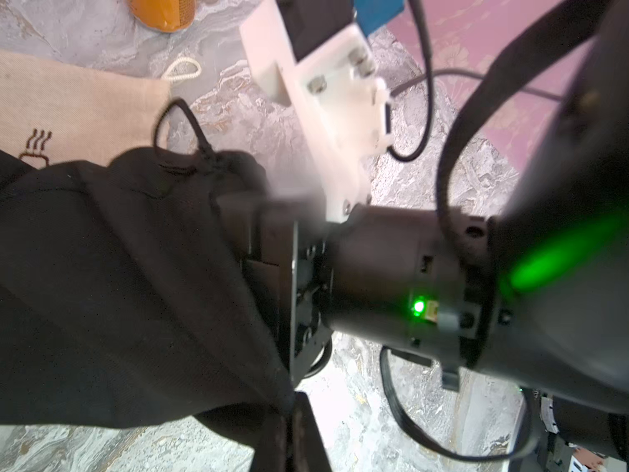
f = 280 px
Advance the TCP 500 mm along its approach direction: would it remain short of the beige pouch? no
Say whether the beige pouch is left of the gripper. yes
